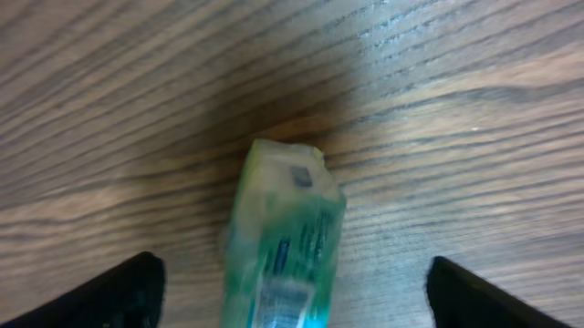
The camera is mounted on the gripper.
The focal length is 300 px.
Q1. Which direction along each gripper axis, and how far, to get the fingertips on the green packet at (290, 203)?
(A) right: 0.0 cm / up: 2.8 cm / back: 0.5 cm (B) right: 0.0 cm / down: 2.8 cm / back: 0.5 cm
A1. (A) right: 0.0 cm / up: 2.8 cm / back: 0.5 cm

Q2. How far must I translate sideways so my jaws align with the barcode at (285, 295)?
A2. left: 0.1 cm

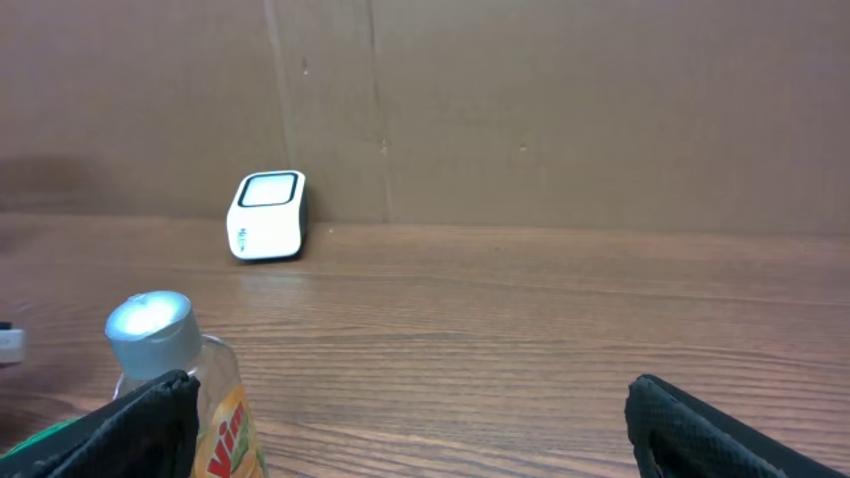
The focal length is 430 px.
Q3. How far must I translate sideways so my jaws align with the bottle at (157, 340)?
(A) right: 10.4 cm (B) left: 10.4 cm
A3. (B) left: 10.4 cm

